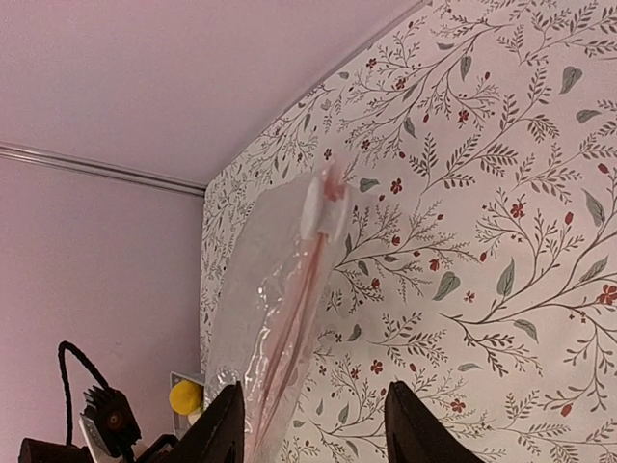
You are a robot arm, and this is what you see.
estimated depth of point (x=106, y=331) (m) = 0.670
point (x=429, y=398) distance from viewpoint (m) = 0.276
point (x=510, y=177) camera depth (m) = 0.251
